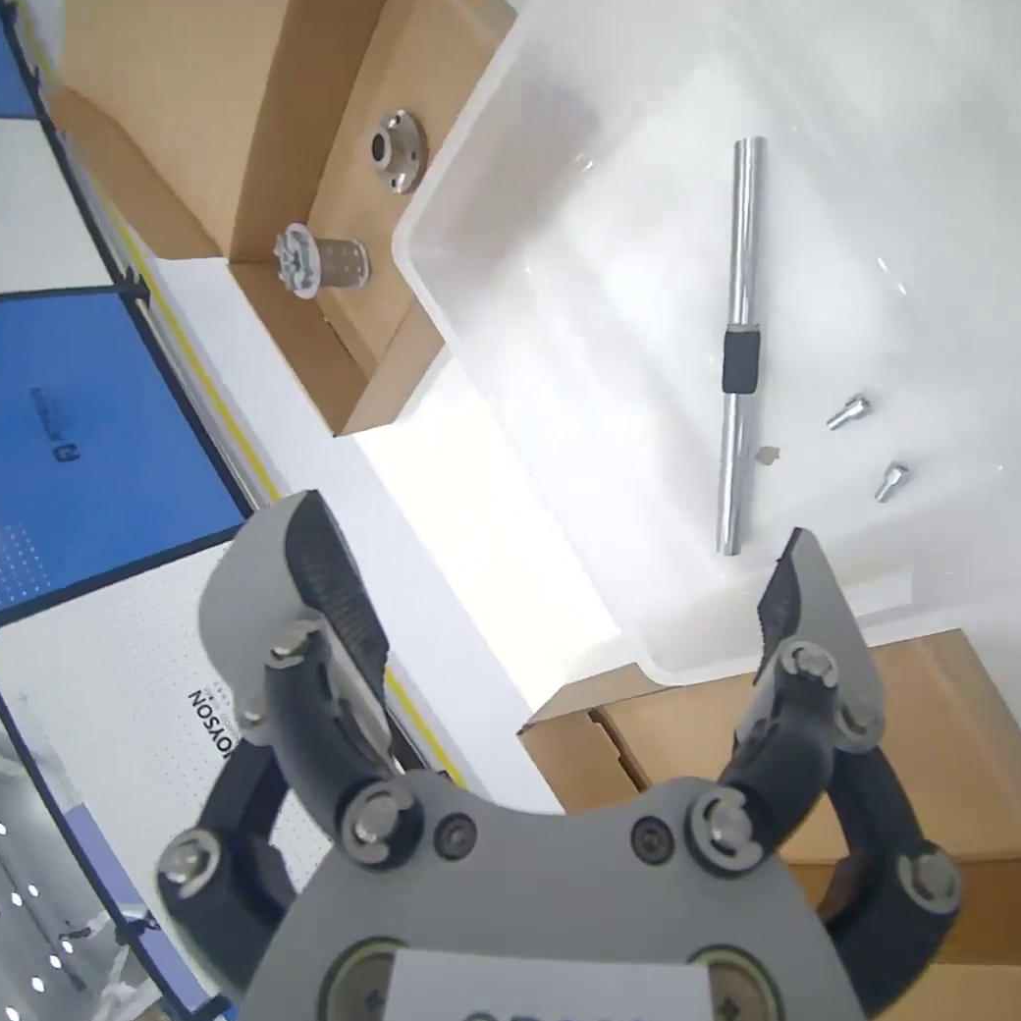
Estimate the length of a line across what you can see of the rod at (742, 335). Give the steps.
True span ≈ 22.4 cm
Endpoints: (730, 556), (753, 137)
Apparent span = √((753 − 730)² + (556 − 137)²) = 420 px
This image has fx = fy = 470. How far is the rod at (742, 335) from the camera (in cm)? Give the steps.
Distance = focal length × true span / apparent span = 470 × 22.4 / 420 = 25.1 cm
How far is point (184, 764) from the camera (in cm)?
143.0
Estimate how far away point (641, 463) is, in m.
0.317
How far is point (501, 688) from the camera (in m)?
1.468
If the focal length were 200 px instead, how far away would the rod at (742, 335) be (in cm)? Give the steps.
Distance = focal length × true span / apparent span = 200 × 22.4 / 420 = 10.7 cm
